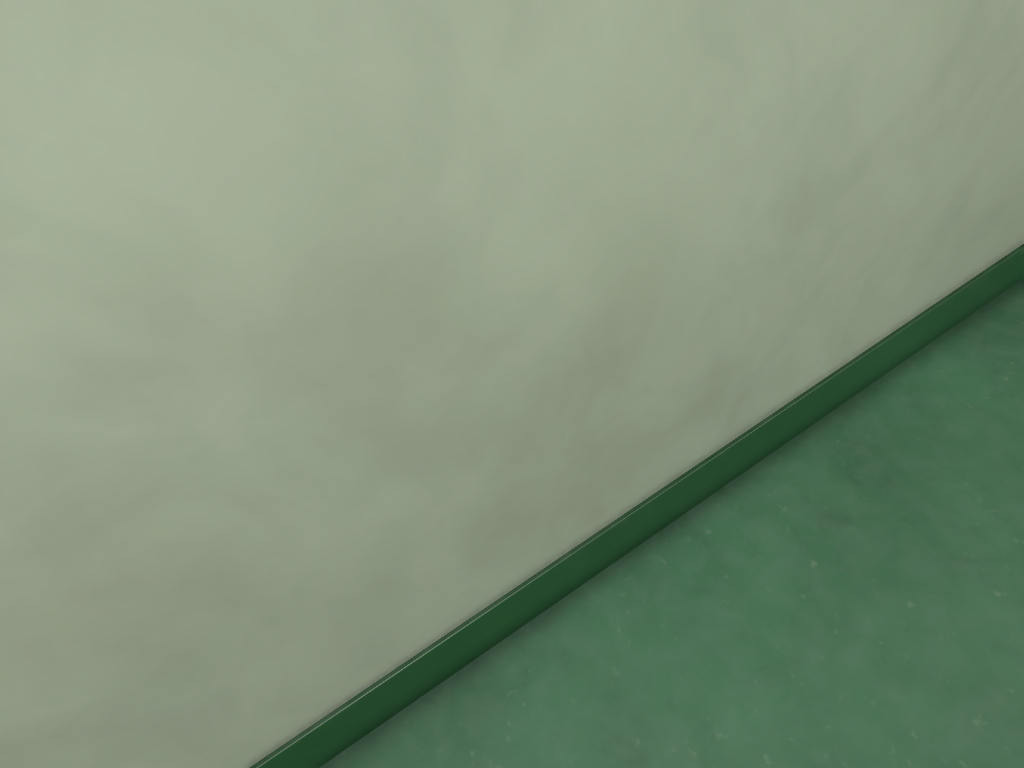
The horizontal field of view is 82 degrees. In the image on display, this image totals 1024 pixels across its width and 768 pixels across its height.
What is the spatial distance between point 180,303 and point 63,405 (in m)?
0.104

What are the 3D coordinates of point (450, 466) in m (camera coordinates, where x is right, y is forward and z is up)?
(-0.065, 0.626, -0.088)

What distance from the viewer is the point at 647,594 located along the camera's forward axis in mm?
887

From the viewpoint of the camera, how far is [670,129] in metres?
0.522

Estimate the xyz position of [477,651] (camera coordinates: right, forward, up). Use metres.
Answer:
(-0.051, 0.870, -0.395)

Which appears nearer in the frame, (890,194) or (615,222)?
(615,222)

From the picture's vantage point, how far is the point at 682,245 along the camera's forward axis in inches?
24.17

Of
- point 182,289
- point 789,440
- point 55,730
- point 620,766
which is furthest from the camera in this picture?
point 789,440

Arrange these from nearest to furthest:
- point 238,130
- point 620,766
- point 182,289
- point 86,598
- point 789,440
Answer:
point 238,130 < point 182,289 < point 86,598 < point 620,766 < point 789,440

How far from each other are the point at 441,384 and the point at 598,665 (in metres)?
0.522

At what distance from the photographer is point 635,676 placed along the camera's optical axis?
814mm

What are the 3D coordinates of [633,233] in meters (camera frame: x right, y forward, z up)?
(0.117, 0.570, 0.145)

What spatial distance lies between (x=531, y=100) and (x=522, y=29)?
4.7 centimetres

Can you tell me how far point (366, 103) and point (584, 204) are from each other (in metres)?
0.210

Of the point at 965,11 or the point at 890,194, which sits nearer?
the point at 965,11

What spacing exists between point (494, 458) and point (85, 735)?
0.484 meters

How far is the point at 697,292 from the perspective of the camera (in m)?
0.670

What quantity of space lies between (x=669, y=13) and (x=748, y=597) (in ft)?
2.446

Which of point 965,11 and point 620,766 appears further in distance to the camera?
point 620,766

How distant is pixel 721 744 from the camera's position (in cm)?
73.8

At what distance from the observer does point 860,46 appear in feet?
1.908

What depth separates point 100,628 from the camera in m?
0.516

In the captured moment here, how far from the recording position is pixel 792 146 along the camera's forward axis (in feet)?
2.012
